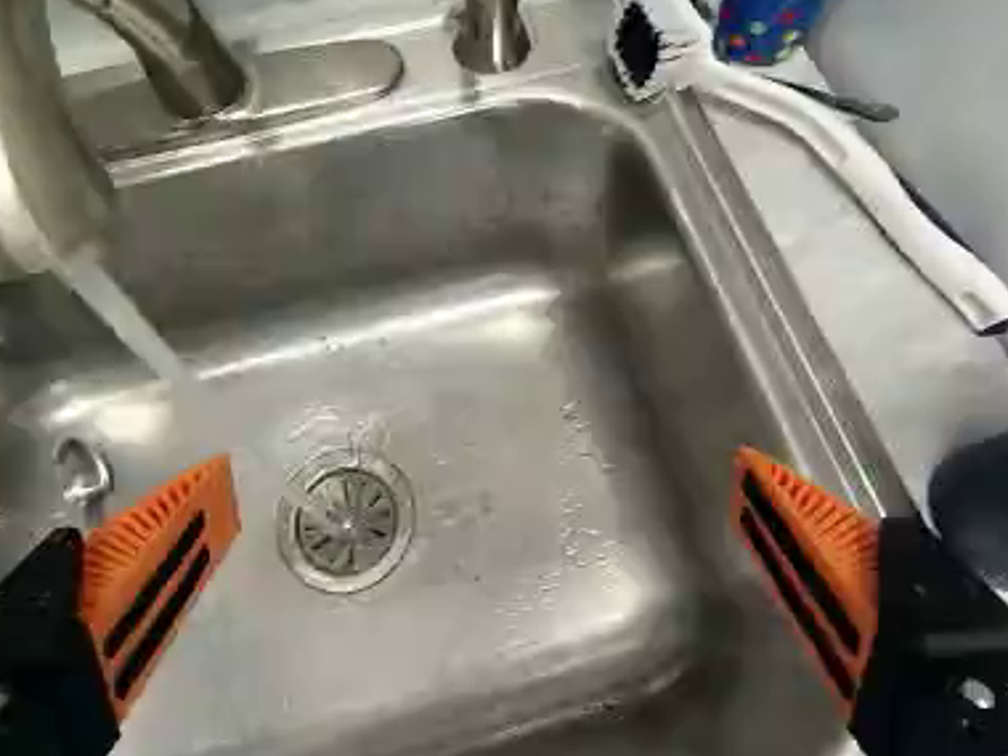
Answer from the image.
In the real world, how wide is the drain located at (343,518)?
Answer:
4.3 in
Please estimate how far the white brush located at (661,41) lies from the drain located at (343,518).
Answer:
16.7 in
